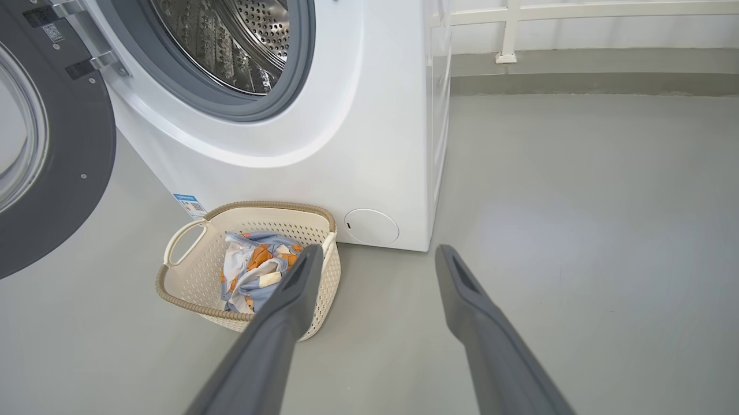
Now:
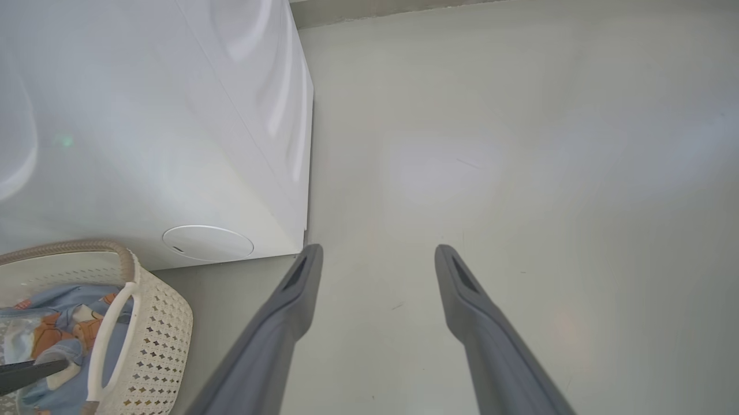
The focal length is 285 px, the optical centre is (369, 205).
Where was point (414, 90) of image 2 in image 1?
[532, 156]
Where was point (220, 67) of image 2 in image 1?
[433, 118]
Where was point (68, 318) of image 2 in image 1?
[273, 249]
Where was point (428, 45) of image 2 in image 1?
[549, 123]
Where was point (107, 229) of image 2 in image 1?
[318, 199]
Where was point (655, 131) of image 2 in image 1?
out of view
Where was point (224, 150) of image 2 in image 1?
[425, 163]
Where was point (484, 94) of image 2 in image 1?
[598, 169]
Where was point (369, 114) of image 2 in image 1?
[491, 168]
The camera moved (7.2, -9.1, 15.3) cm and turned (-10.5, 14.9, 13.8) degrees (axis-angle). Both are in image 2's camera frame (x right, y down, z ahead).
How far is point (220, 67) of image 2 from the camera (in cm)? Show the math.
Match in image 1: (433, 118)
Lens distortion: small
Without the rotation = (433, 118) rotated by (10.5, -14.9, -13.8) degrees = (330, 54)
Disparity in x = 330 - 220 = 110 px
Pixels from centre = 330 - 369 = -39 px
Depth = (focal length × move right - pixels from centre × move ahead) / disparity = (285 × 7.2 - (-39) × 15.3) / 110 = (2052 - (-596.7)) / 110 = 2648.7 / 110 = 24.1 cm
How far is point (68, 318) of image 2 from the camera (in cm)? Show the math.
Match in image 1: (273, 249)
Lens distortion: too large to triangulate
Estimated depth ≈ 32.3 cm
